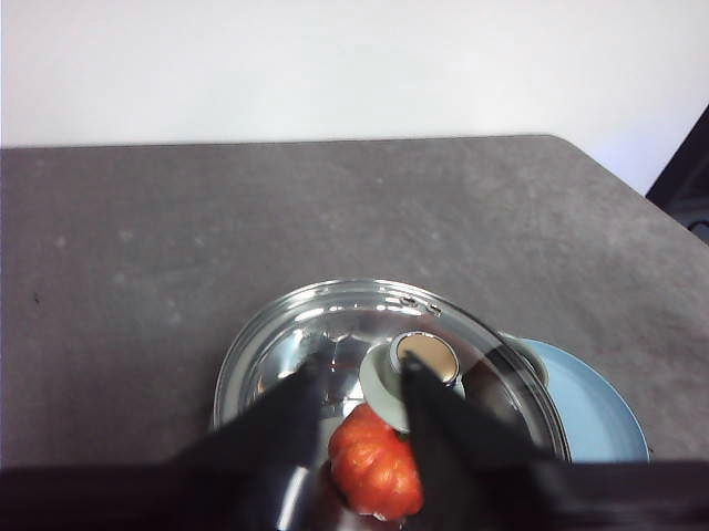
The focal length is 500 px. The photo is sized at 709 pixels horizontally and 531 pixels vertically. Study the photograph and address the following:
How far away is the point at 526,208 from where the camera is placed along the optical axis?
868mm

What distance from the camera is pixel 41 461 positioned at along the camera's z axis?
1.269ft

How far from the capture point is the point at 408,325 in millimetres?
421

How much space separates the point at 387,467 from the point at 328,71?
2.084 feet

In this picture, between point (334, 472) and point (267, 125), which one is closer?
point (334, 472)

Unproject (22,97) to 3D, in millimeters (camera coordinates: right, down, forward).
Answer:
(-420, -208, 622)

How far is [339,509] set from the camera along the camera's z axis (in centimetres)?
36.3

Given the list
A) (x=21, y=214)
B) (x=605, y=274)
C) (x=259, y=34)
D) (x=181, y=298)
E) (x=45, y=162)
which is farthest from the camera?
(x=605, y=274)

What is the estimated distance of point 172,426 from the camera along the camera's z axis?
0.43 metres

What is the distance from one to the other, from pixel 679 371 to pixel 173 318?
619 mm

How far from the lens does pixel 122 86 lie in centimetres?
66.7

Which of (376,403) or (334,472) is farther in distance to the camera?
(334,472)

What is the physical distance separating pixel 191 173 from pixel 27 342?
329 millimetres

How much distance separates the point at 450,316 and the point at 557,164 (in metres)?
0.74

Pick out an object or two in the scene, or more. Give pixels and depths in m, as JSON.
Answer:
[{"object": "orange-red pumpkin", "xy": [376, 470], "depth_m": 0.333}]

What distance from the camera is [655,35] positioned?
106.4cm

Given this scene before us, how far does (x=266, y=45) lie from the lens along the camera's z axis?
71.6 cm

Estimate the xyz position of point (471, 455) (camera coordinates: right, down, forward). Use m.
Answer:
(0.017, 0.030, 0.080)
